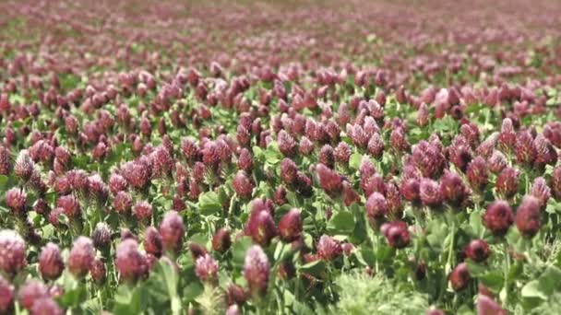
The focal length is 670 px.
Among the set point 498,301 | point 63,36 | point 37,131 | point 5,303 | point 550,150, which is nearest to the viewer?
point 5,303

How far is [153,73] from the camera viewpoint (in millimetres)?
10438

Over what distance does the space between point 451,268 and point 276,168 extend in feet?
5.29

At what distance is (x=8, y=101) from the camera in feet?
22.6

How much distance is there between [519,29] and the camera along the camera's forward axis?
2220 cm

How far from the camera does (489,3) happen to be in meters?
35.6

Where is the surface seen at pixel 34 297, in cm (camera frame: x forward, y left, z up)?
(238, 87, -50)

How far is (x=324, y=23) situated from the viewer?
2291 cm

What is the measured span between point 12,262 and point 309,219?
5.47 feet

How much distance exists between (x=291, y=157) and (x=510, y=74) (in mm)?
7948

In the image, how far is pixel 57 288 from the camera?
8.50 ft

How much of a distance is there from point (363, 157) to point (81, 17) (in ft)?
60.8

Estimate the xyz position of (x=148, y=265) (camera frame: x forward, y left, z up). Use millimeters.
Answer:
(2771, 548, -449)

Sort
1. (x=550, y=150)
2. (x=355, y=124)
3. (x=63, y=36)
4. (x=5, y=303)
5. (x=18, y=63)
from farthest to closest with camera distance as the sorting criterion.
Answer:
(x=63, y=36) → (x=18, y=63) → (x=355, y=124) → (x=550, y=150) → (x=5, y=303)

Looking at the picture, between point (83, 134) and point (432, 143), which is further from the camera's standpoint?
point (83, 134)

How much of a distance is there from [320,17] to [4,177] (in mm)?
21442

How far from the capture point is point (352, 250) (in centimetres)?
329

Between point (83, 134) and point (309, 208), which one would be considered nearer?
point (309, 208)

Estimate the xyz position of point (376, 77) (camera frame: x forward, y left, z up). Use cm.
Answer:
(693, -100, 83)

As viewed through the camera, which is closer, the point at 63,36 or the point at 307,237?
the point at 307,237

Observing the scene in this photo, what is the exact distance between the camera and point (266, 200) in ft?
11.4

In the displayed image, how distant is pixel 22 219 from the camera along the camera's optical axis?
11.8 feet

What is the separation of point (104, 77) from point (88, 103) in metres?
3.06
